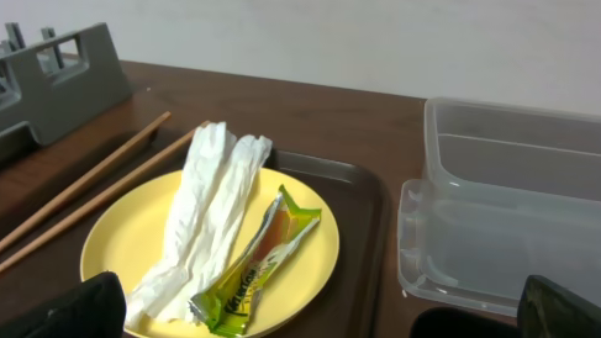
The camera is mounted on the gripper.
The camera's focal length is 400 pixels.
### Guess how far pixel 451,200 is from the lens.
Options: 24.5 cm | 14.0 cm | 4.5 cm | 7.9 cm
24.5 cm

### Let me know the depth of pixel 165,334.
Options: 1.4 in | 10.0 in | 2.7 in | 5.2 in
10.0 in

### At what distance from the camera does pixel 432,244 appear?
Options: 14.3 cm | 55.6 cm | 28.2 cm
28.2 cm

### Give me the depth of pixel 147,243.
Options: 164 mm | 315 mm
315 mm

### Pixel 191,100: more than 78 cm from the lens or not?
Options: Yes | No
No

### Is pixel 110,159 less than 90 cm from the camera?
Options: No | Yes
Yes

